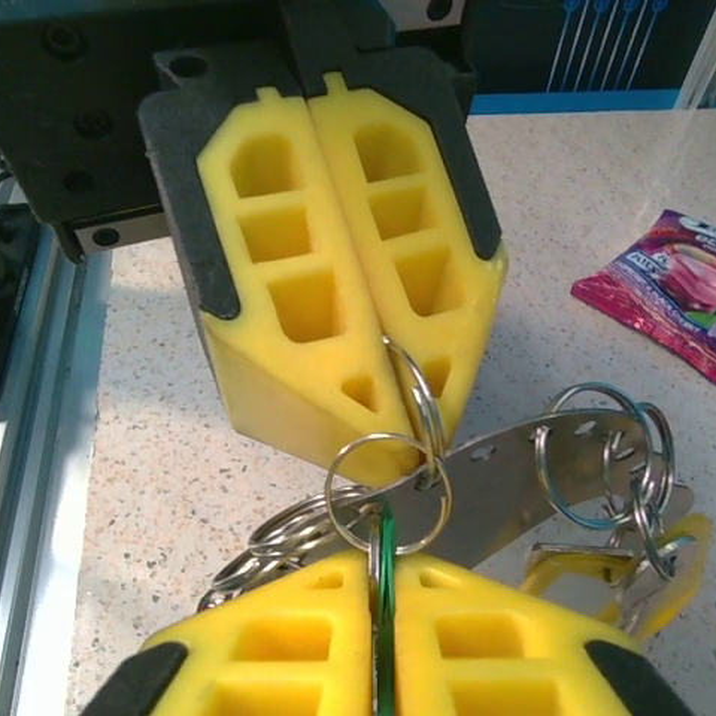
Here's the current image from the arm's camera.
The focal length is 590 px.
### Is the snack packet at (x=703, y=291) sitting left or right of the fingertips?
The snack packet at (x=703, y=291)? right.

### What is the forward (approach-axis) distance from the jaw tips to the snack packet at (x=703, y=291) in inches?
Something like 12.3 inches.

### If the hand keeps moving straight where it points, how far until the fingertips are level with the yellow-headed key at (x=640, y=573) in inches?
That'd be 0.3 inches.

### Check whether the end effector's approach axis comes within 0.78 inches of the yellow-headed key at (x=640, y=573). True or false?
False.

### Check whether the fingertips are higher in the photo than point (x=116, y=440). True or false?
False.

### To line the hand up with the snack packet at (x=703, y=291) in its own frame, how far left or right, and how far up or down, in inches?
Move the gripper 8.8 inches to the right and 2.3 inches down.

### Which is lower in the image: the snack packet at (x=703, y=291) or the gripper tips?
In the image, the gripper tips appear lower than the snack packet at (x=703, y=291).

